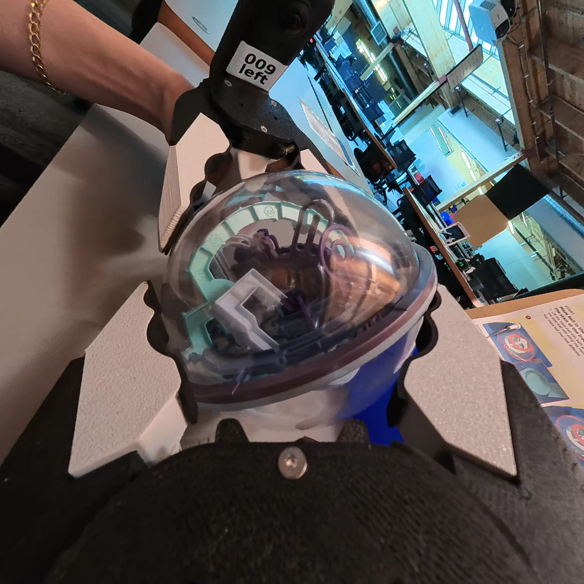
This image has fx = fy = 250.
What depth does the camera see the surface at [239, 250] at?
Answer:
about 114 millimetres
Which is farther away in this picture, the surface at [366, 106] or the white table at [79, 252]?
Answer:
the surface at [366, 106]
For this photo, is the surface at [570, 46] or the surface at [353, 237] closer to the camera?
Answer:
the surface at [353, 237]
